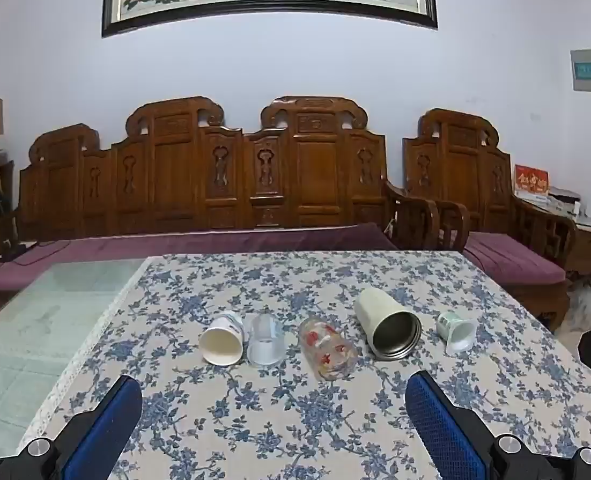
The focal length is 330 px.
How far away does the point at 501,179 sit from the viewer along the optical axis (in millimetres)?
1622

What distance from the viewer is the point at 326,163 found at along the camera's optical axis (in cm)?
159.2

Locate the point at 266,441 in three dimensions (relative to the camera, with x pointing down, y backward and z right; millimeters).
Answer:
(249, -353, -34)

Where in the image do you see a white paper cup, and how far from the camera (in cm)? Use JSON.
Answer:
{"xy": [222, 338], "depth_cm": 48.7}

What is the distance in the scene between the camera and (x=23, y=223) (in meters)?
1.512

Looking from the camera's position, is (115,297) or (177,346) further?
(115,297)

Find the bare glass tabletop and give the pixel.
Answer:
[60, 305]

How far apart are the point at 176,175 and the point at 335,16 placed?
1175mm

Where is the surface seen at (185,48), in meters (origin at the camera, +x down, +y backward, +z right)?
(-1.016, -1.436, -0.539)

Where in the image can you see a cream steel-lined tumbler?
[386, 323]

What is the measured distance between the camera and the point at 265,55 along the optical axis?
1480mm

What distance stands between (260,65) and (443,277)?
130.8cm

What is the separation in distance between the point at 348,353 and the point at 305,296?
245 millimetres

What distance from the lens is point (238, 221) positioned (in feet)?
5.205

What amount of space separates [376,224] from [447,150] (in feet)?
1.914

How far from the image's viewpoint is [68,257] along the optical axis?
4.092 feet

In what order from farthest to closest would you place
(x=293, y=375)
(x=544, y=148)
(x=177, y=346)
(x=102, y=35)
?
(x=544, y=148) > (x=102, y=35) > (x=177, y=346) > (x=293, y=375)

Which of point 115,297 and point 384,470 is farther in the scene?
point 115,297

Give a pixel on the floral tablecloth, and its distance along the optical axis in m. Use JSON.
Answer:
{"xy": [275, 455], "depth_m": 0.333}

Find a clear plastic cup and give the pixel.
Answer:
[266, 340]

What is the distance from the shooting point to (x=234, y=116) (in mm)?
1563

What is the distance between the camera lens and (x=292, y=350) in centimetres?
53.7

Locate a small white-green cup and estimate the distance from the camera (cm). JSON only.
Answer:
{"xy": [458, 330], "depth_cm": 51.7}
